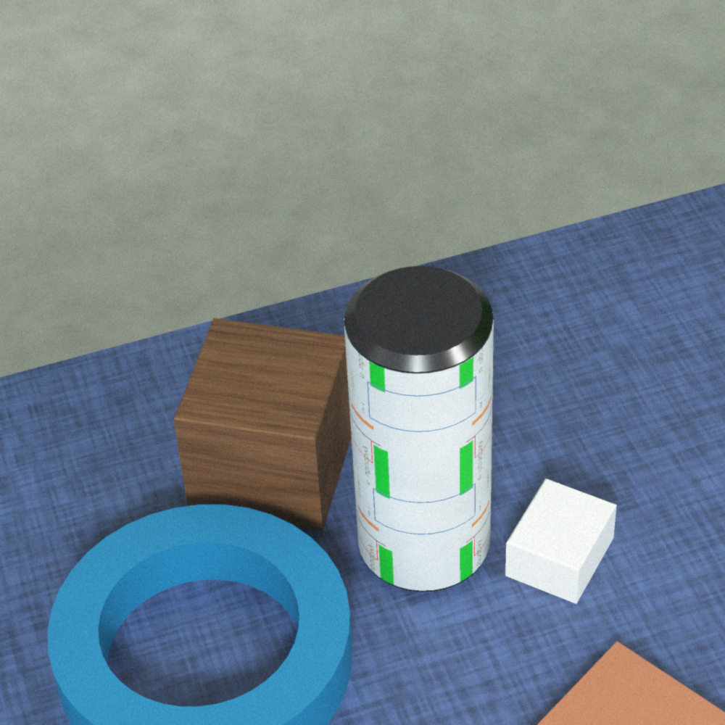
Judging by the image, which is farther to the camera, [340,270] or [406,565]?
[340,270]

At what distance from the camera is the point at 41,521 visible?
79.2 centimetres

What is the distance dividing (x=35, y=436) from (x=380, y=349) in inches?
8.61

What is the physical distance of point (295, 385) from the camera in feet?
2.496

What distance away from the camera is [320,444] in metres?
0.752

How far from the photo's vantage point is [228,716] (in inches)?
27.33

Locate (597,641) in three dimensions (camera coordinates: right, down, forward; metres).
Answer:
(0.091, 0.108, 0.740)

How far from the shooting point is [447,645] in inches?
29.18

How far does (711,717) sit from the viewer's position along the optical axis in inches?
27.74

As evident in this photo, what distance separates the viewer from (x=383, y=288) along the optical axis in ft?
2.253

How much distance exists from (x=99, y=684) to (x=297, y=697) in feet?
0.241

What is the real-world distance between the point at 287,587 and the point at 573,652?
0.113 meters

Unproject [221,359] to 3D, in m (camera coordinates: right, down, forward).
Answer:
(-0.057, -0.001, 0.772)

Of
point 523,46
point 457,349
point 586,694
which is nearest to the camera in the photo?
point 457,349

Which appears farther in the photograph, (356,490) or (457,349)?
(356,490)

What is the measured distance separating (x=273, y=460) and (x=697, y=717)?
0.622 ft

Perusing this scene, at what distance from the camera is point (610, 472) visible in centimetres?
79.8
